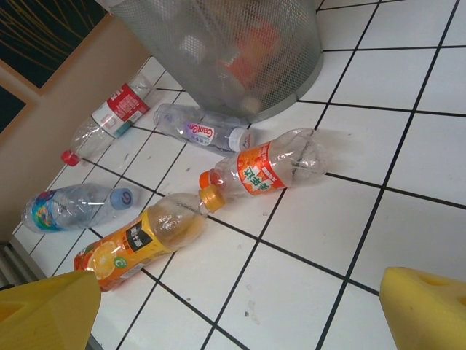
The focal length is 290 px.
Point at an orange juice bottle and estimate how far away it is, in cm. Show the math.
Pixel: (170, 224)
Edge pixels: (138, 217), (162, 254)
Size in the image = √((162 - 138)² + (254 - 217)²) = 44 px
Actual size ≈ 5.2 cm
Distance from the camera = focal length × actual size / size in the image = 290 × 5.2 / 44 = 34.3 cm
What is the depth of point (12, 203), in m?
0.628
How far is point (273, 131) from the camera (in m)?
0.396
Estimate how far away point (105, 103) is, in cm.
53.8
